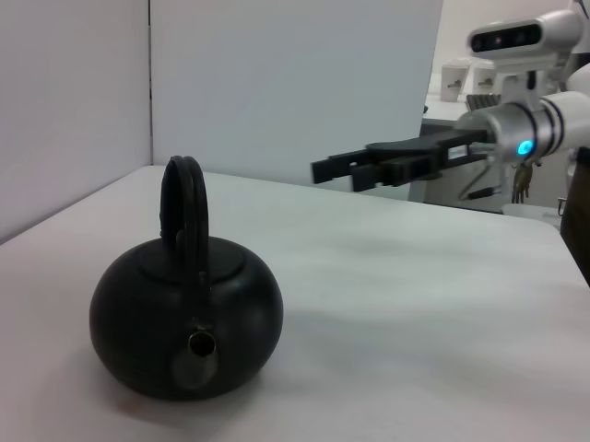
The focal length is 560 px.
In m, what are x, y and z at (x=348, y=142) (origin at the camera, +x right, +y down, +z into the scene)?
(0.085, -0.116, 0.803)

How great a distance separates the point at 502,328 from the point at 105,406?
1.095 feet

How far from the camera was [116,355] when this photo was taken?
36.1cm

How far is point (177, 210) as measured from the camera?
40.6cm

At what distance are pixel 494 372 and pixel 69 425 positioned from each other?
1.010ft

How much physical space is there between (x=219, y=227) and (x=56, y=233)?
177 mm

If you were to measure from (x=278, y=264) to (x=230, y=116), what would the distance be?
12.99 inches

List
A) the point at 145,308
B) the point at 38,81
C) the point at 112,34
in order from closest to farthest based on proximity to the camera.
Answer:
the point at 145,308
the point at 38,81
the point at 112,34

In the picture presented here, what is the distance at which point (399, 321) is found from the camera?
1.628 ft

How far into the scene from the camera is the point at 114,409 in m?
0.372

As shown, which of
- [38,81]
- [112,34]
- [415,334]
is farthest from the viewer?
[112,34]

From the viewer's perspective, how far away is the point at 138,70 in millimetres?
798

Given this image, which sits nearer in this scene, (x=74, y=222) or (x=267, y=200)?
(x=74, y=222)

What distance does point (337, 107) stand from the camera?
0.789 m

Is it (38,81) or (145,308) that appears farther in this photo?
(38,81)

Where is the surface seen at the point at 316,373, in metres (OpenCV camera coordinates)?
(0.021, 0.113, 0.421)

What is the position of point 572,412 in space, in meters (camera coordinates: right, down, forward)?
(0.200, 0.134, 0.400)

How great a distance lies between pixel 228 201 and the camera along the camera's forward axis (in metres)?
0.745

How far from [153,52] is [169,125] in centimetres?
10.8

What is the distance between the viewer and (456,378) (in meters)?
0.427

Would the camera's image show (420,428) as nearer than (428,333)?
Yes

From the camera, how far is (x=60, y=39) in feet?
2.057

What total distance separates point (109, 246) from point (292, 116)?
340 millimetres
